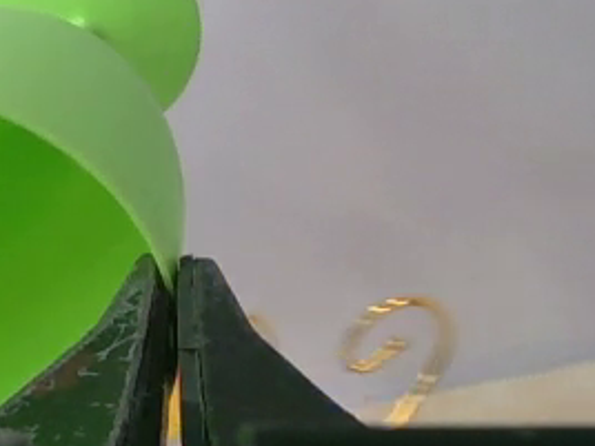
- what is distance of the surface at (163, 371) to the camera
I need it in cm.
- About 9.5 cm
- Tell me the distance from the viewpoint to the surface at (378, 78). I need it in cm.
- About 61.5 cm
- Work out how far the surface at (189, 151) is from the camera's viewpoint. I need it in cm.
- About 70.1 cm
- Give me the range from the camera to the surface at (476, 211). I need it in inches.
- About 26.9 in
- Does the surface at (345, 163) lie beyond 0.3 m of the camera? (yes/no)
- Yes
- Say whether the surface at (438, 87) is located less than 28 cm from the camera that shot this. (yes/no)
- No
